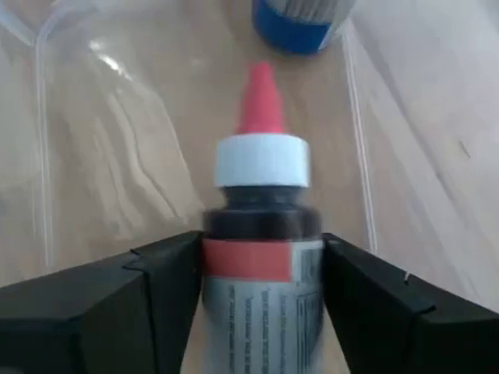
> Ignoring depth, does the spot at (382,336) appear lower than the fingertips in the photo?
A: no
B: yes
B
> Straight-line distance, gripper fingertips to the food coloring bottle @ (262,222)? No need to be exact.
1 in.
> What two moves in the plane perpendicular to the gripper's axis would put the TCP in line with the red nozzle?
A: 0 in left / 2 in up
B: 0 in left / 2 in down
A
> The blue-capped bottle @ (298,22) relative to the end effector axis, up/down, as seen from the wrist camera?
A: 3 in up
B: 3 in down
A
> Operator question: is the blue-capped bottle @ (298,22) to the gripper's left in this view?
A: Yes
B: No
B
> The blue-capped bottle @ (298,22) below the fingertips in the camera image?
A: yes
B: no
B
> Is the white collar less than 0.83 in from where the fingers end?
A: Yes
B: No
B
